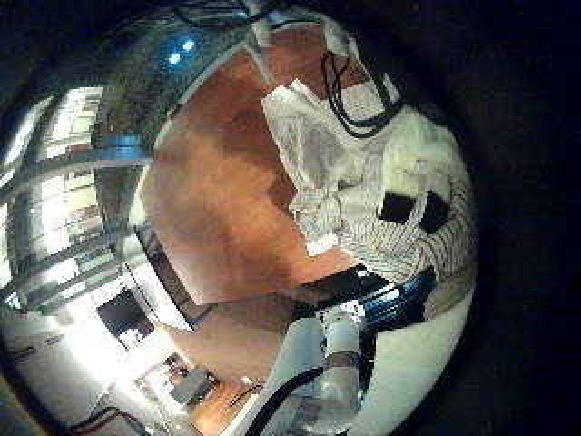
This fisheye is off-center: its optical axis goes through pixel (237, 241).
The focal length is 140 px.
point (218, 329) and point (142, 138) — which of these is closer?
point (142, 138)

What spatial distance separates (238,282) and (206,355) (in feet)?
13.985

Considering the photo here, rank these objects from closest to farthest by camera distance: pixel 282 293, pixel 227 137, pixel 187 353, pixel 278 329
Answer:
pixel 227 137
pixel 282 293
pixel 278 329
pixel 187 353

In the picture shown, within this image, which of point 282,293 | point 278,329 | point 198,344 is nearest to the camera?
point 282,293

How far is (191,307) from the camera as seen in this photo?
2.298 meters

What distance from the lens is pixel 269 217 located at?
0.284 metres

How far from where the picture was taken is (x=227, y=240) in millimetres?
363

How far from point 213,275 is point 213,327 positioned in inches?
91.43

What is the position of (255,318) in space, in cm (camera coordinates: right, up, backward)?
(23.1, -96.4, -154.9)

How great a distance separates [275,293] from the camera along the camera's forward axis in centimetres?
127.4

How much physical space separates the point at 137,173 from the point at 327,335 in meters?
1.664

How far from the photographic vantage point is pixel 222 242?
1.228 ft

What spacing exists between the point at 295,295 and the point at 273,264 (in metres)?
1.011

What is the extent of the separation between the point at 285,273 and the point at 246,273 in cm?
11.0

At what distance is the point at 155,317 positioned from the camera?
1.314 meters

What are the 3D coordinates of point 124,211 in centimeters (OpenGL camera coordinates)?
(-138.9, 37.3, -136.2)

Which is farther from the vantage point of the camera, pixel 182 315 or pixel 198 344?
pixel 198 344

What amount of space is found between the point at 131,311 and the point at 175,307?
17.901 ft

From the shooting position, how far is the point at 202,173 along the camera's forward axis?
335mm

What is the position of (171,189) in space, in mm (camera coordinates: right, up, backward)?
(-221, 177, -419)

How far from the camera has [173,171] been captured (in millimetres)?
389

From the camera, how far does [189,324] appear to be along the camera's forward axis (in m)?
0.780

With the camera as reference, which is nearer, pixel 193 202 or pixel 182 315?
pixel 193 202
